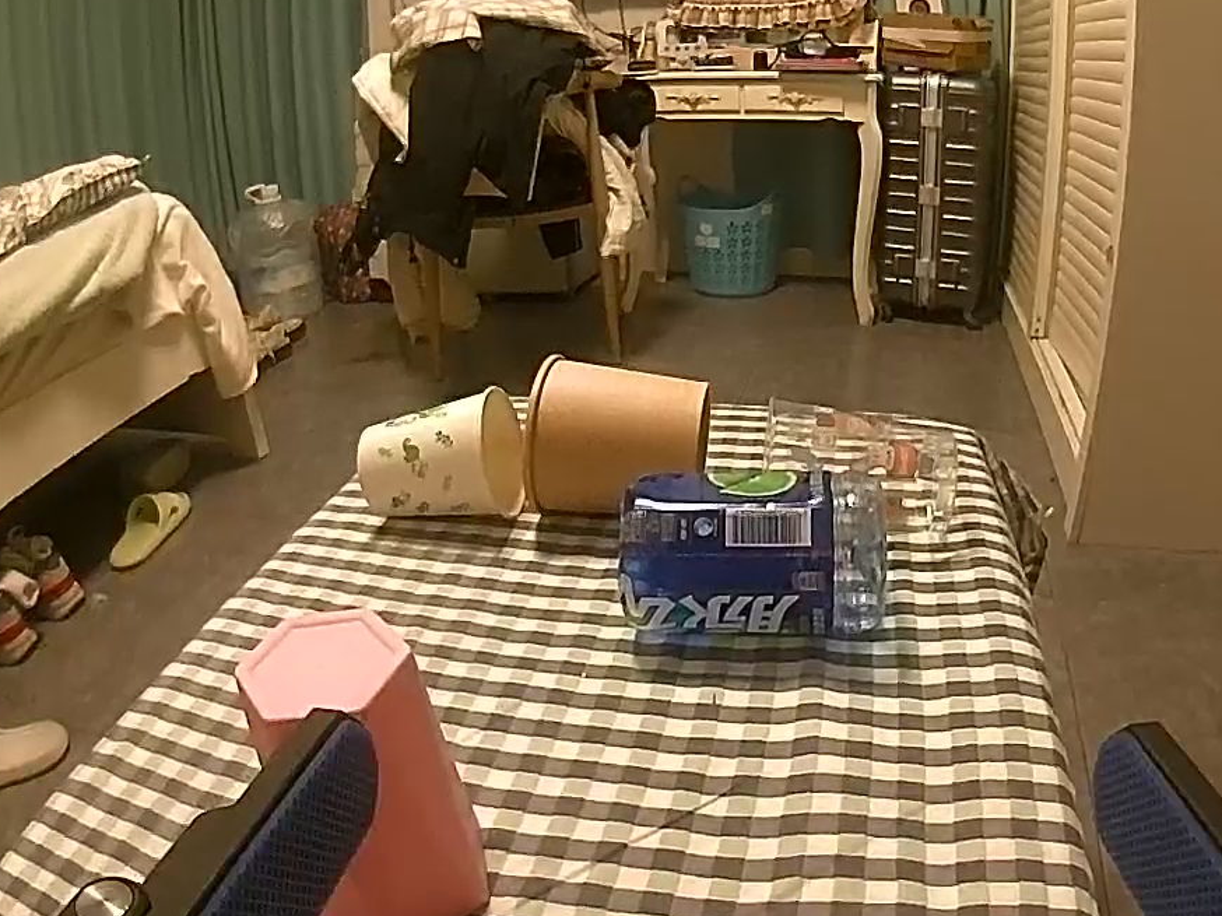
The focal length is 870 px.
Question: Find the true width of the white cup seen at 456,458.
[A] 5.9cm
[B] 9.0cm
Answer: A

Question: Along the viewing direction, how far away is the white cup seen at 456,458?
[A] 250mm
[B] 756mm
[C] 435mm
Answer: C

